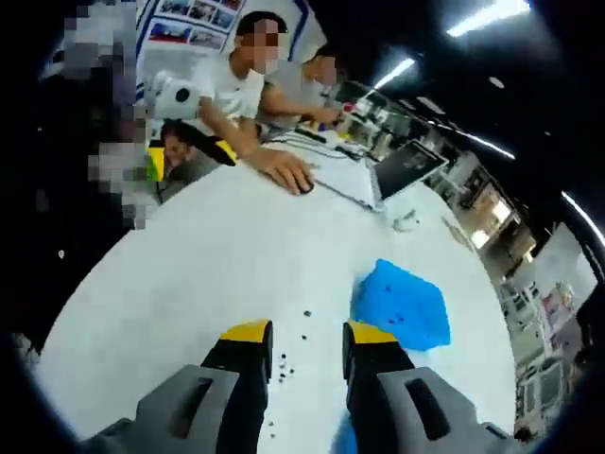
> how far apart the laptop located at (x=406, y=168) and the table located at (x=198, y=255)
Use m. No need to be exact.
Around 0.59 metres.
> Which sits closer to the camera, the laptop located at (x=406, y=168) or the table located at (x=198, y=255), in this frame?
The table is closer.
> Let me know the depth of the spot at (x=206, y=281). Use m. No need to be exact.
Depth: 0.22 metres.
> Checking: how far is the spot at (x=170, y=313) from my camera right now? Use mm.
Its depth is about 169 millimetres.
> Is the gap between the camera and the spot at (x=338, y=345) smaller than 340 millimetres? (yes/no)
yes
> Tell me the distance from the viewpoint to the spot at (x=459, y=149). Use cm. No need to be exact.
The depth is 362 centimetres.
